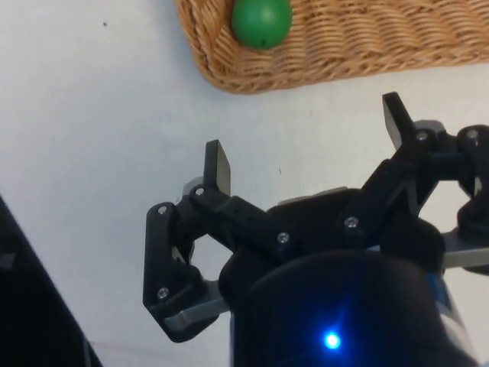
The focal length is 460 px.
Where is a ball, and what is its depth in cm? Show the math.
Position in the image: (260, 21)
Opposite edges: (231, 24), (290, 24)
Apparent span = 290 - 231 = 59 px
Actual span ≈ 4.4 cm
Depth = focal length · actual span / apparent span = 460 · 4.4 / 59 = 34.3 cm
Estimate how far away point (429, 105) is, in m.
0.417
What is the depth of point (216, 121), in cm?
42.9
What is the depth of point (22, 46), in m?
0.391
